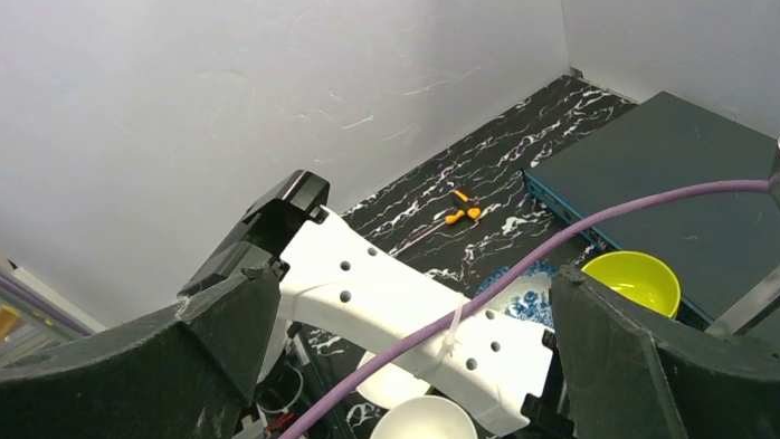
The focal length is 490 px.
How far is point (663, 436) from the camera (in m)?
0.077
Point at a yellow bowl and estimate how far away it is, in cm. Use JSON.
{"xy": [631, 273], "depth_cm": 57.0}
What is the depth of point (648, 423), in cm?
8.2
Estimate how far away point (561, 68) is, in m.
1.029
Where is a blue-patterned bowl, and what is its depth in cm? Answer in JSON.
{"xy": [523, 302], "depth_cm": 58.4}
